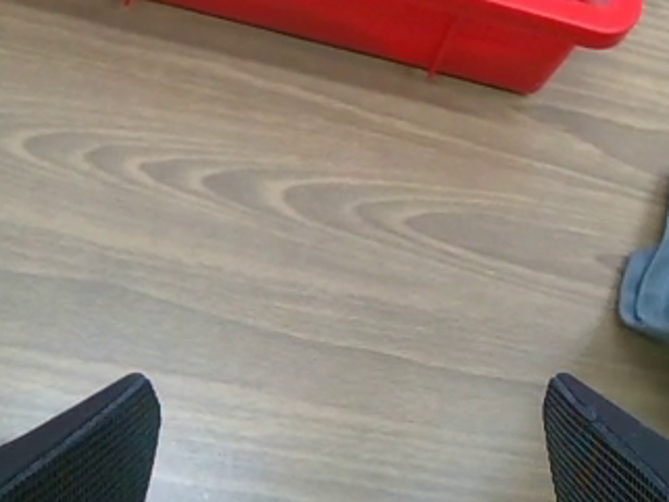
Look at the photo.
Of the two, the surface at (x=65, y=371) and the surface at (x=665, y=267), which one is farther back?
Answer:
the surface at (x=665, y=267)
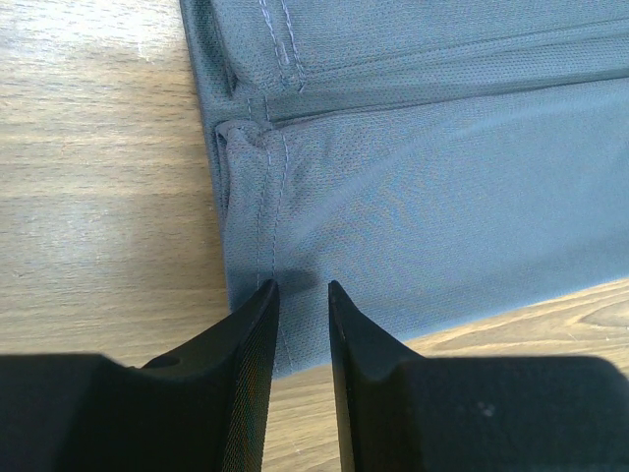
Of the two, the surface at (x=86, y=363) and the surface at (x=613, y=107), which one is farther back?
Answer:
the surface at (x=613, y=107)
